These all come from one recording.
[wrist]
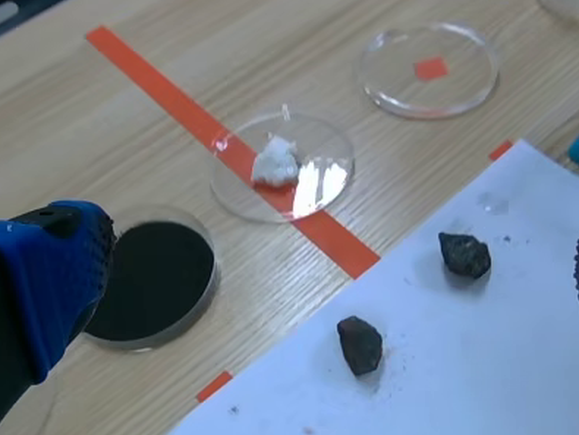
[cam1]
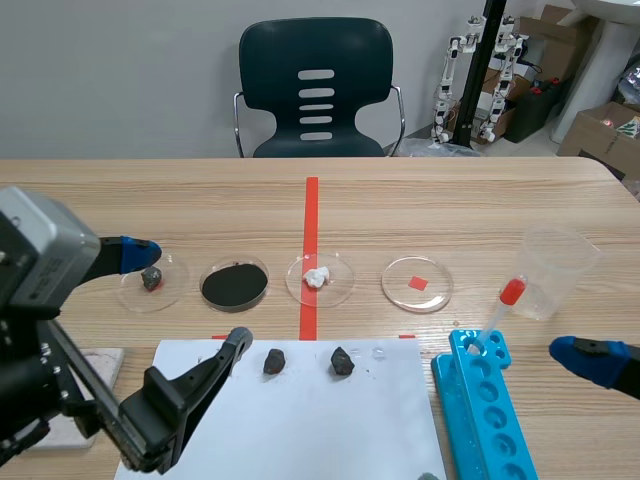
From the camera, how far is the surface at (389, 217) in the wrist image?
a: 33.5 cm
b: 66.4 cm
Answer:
a
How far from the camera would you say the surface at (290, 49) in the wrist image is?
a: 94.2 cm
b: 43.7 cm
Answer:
b
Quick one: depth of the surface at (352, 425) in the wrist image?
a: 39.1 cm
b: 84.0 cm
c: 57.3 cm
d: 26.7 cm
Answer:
d
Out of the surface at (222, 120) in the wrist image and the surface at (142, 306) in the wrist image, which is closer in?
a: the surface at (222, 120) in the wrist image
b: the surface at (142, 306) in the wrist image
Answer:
b
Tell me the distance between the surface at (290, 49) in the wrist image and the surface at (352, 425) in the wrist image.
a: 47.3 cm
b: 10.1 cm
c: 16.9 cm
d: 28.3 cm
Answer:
d
